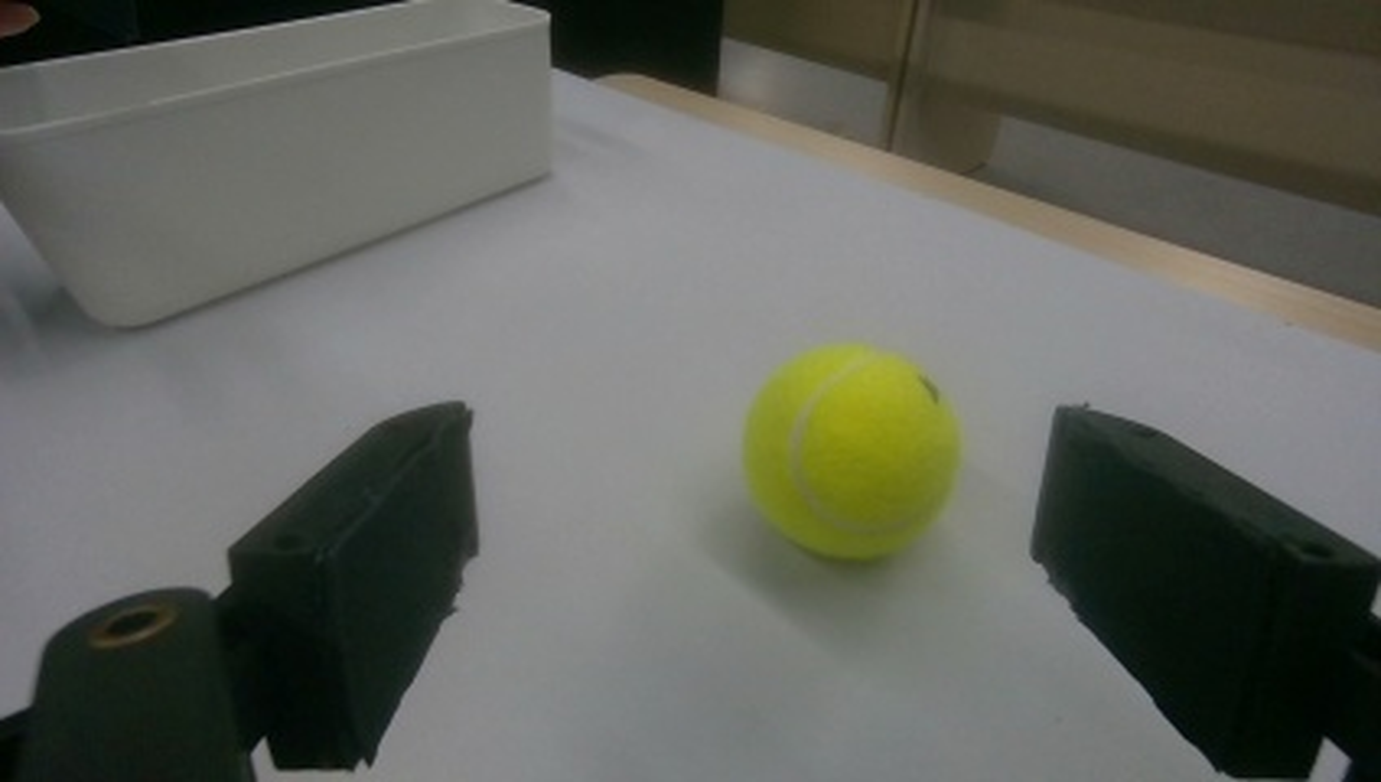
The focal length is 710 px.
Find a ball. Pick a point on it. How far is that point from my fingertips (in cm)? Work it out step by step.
Where the fingertips would meet: at (744, 444), depth ≈ 11.2 cm
Ball: at (851, 451), depth ≈ 19.6 cm
Forward = object depth - fingertip depth = 19.6 - 11.2 = 8.4 cm
Right of the fingertips ≈ 3.7 cm
Down from the fingertips ≈ 0.8 cm
Total distance = sqrt(forward^2 + right^2 + down^2) = sqrt(8.4^2 + 3.7^2 + 0.8^2) = 9.2 cm
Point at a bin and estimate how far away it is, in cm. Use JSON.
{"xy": [294, 148], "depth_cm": 33.5}
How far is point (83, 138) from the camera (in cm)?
27.6
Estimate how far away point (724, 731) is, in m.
0.194
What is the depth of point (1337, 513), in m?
0.257
